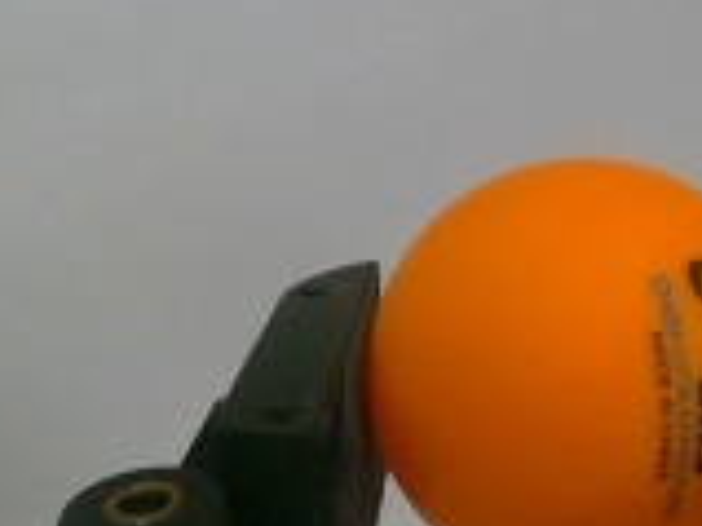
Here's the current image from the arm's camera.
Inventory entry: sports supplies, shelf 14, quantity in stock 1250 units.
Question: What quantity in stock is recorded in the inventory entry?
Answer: The recorded quantity in stock is 1250 units.

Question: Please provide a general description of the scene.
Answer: A smooth orange ball with printed markings appears at the right, extending beyond the edge of the image. A dark gripper finger is beside it on the left, with a round fitting near the bottom. The background is a plain, light grey surface.

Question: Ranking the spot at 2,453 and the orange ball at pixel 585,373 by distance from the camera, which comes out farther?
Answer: The spot at 2,453

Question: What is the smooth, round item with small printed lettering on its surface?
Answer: It is an orange ball that looks like a ping-pong ball.

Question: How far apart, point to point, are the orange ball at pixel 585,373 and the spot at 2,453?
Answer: 20 centimeters

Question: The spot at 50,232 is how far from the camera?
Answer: 27 centimeters

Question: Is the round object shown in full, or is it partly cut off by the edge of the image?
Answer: Partly cut off

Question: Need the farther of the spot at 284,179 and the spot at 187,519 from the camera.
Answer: The spot at 284,179

